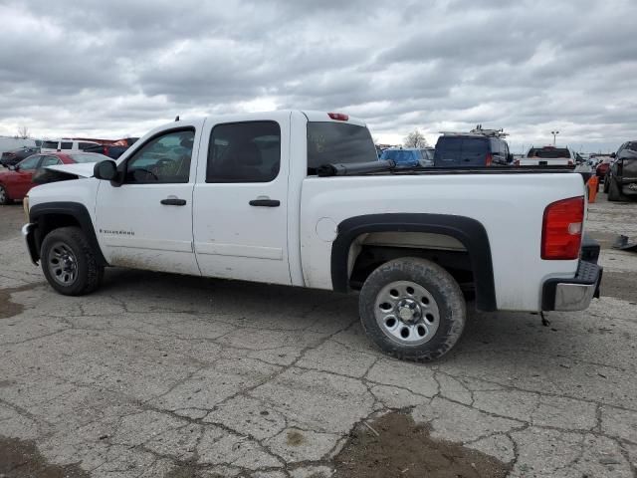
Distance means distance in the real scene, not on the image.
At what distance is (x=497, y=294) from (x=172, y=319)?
118 inches

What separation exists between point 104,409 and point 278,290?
2855 mm

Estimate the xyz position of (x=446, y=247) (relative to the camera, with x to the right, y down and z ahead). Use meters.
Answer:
(0.96, 0.06, 3.93)

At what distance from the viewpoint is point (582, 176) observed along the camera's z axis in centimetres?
335

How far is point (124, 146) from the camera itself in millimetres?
24547

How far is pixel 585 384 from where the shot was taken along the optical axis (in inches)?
141

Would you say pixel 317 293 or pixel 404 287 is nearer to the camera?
pixel 404 287

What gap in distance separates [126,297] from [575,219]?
14.7ft

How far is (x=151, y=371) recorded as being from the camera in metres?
3.80

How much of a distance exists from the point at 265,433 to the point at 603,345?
2947mm

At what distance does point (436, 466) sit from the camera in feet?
8.80

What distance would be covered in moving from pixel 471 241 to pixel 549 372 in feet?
3.89

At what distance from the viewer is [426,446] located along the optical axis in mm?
2855

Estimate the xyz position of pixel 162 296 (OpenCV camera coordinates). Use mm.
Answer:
(-1710, 628, 5766)

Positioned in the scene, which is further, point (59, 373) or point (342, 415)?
point (59, 373)

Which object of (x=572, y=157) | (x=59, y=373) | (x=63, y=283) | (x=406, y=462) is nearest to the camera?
(x=406, y=462)

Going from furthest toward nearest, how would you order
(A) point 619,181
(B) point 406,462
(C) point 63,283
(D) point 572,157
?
(D) point 572,157, (A) point 619,181, (C) point 63,283, (B) point 406,462

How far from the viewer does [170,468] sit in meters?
2.67

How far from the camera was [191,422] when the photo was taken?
310 cm

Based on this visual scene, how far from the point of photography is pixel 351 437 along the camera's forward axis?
116 inches

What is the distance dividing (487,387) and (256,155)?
2581 mm

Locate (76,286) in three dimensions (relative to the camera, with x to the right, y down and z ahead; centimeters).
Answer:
(-260, 51, 563)

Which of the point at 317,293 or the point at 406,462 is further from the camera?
the point at 317,293
